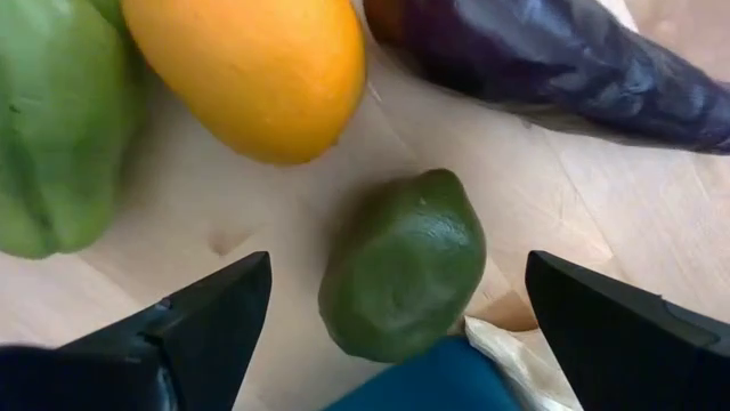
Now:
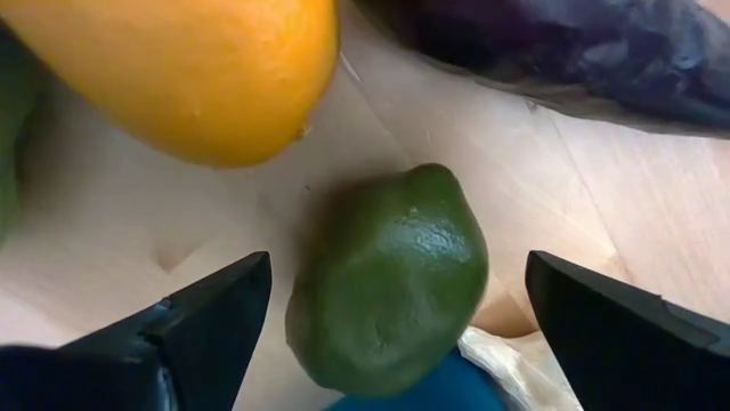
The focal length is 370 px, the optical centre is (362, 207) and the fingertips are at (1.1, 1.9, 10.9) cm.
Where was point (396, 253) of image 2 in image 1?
[408, 236]
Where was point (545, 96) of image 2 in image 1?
[528, 113]
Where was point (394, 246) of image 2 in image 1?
[406, 230]
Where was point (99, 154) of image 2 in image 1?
[181, 159]
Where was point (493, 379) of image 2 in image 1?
[498, 366]
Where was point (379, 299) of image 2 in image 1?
[394, 273]
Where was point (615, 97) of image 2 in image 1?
[583, 114]
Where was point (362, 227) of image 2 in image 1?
[382, 213]
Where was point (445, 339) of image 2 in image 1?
[449, 309]
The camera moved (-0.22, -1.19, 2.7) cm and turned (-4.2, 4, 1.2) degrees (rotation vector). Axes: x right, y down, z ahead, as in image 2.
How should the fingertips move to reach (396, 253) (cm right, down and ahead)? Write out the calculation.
Match in image 1: (408, 236)
Lens distortion: small
Corrected for the turn = (408, 236) rotated by (4.2, -4, -1.2) degrees = (382, 208)
Parallax in y = 208 - 253 = -45 px
Pixels from centre = 208 - 207 = 1 px
Depth = (focal length * move down - pixels from centre * move ahead) / parallax = (370 * (-1.19) - 1 * 2.7) / (-45) = (-440.3 - 2.7) / (-45) = -443 / (-45) = 9.8 cm
Right of the camera = (x - centre x) * depth / focal length = (396 - 362) * 9.8 / 370 = 0.9 cm
Down from the camera = (y - centre y) * depth / focal length = (253 - 207) * 9.8 / 370 = 1.2 cm
Offset = (right, down, depth) - fingertips = (0.9, 1.2, 9.8) - (1.1, 1.9, 10.9) = (-0.2, -0.7, -1.1) cm
Would the fingertips close on that exact spot? yes
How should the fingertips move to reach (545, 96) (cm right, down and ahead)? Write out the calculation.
Match in image 1: (528, 113)
Lens distortion: small
Corrected for the turn = (528, 113) rotated by (4.2, -4, -1.2) degrees = (499, 83)
Parallax in x = 499 - 545 = -46 px
Pixels from centre = 499 - 362 = 137 px
Depth = (focal length * move right - pixels from centre * move ahead) / parallax = (370 * (-0.22) - 137 * 2.7) / (-46) = (-81.4 - 369.9) / (-46) = -451.3 / (-46) = 9.8 cm
Right of the camera = (x - centre x) * depth / focal length = (545 - 362) * 9.8 / 370 = 4.8 cm
Down from the camera = (y - centre y) * depth / focal length = (96 - 207) * 9.8 / 370 = -2.9 cm
Offset = (right, down, depth) - fingertips = (4.8, -2.9, 9.8) - (1.1, 1.9, 10.9) = (3.7, -4.8, -1.1) cm
Would the fingertips close on that exact spot? no
